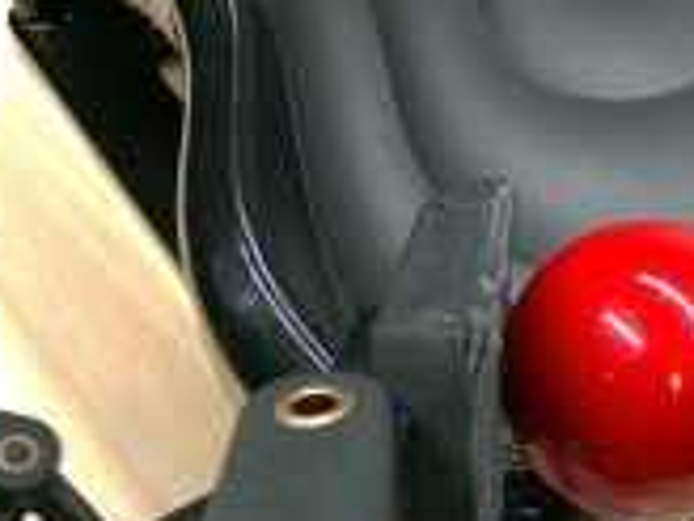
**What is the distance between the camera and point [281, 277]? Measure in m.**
0.137 m.

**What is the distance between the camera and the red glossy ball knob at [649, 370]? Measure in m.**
0.083 m.

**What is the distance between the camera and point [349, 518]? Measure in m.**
0.060 m.

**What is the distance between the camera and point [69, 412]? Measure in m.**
0.253 m.

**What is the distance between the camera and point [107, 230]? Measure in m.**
0.285 m.

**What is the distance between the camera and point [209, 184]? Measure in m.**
0.148 m.

